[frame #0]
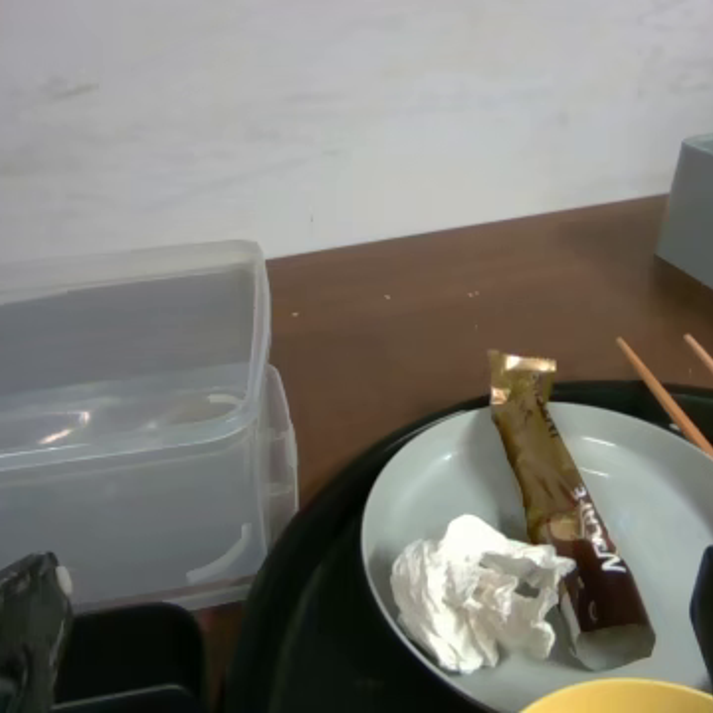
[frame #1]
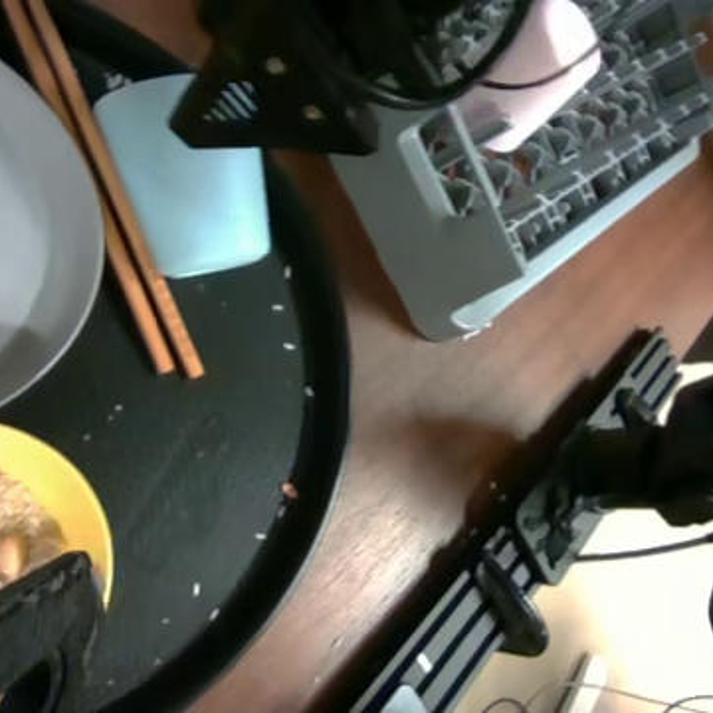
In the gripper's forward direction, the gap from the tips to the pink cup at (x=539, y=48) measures 37 cm.
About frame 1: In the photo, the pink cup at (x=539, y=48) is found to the right of the gripper.
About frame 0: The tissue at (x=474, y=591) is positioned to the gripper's right.
